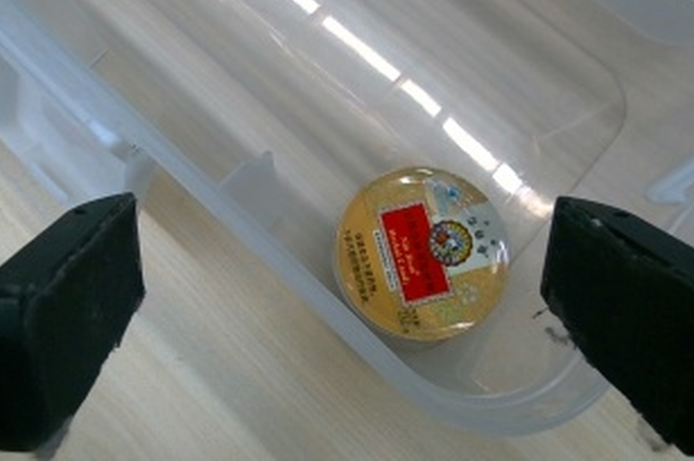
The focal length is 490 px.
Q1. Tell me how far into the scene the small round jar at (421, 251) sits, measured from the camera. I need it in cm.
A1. Close to 19.4 cm.

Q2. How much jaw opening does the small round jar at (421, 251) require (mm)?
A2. 68 mm, roughly.

